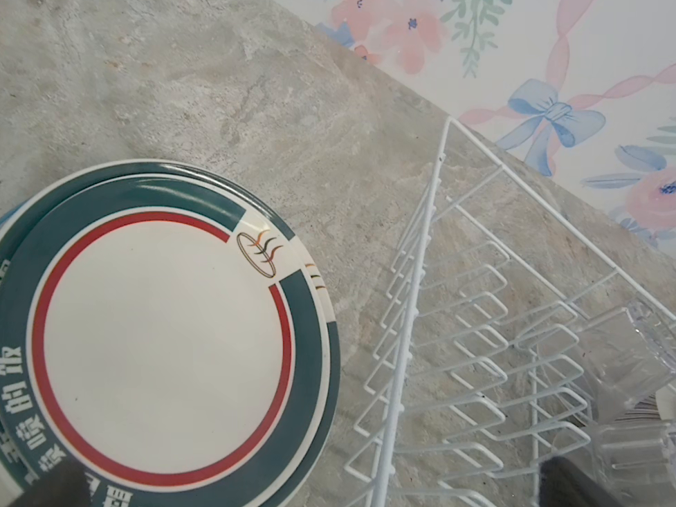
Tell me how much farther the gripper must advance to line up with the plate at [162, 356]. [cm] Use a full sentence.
Measured along the approach axis, the fingertips are short of the plate at [162, 356] by 14.0 centimetres.
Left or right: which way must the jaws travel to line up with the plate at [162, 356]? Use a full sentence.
To line up with the plate at [162, 356], the gripper must shift left.
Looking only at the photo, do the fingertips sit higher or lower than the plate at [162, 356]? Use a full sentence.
In the photo, the fingertips appear lower than the plate at [162, 356].
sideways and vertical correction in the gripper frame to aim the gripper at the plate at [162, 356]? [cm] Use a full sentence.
In the tool frame, pointing the fingers straight at the plate at [162, 356] calls for a shift of 8.3 centimetres to the left and 9.5 centimetres down.
